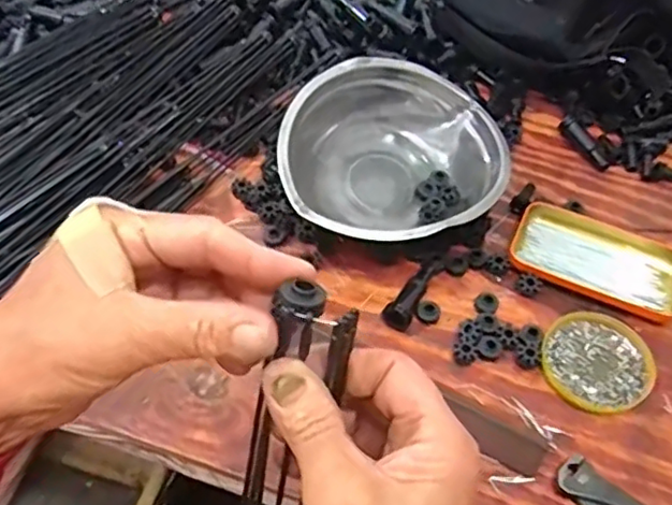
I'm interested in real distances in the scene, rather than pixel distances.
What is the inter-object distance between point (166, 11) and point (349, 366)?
634mm

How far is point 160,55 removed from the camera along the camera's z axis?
0.706m

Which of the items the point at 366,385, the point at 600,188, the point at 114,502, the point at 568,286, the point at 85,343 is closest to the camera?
the point at 85,343

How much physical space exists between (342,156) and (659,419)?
35.4 cm

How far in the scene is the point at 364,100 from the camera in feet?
2.019

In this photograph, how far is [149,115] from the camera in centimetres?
65.9

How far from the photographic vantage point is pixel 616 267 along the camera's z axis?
0.573 meters

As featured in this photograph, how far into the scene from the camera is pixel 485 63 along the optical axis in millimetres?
743

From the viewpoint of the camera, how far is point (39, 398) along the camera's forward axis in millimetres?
241

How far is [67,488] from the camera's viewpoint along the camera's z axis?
122.1cm

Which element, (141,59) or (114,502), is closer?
(141,59)

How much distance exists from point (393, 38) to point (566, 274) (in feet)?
1.144

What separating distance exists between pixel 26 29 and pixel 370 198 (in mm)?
445

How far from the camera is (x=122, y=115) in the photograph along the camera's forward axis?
657 mm

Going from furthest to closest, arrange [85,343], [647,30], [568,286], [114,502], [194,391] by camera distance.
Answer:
1. [114,502]
2. [647,30]
3. [568,286]
4. [194,391]
5. [85,343]

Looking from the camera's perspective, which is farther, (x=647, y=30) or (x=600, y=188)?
(x=647, y=30)

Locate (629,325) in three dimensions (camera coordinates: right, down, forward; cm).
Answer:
(24.6, 6.1, 54.7)

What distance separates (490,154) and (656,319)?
20.1cm

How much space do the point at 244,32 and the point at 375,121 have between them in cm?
21.6

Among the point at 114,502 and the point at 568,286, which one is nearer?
the point at 568,286

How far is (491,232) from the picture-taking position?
0.605 meters

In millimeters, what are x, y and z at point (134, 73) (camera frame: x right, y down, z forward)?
(-213, -190, 692)

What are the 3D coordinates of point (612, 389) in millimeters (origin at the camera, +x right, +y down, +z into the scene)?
(213, 105, 503)
